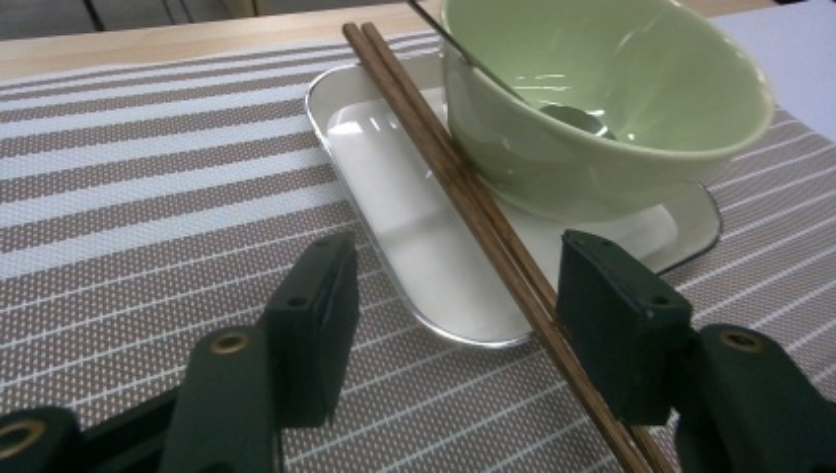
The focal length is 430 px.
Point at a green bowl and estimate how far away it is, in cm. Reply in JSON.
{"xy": [627, 60], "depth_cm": 19.8}
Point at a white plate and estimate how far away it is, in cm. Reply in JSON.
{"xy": [454, 290], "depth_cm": 15.9}
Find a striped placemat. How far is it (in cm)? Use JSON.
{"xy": [172, 192], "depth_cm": 16.9}
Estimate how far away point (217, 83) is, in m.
0.21
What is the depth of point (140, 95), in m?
0.20
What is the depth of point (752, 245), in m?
0.20
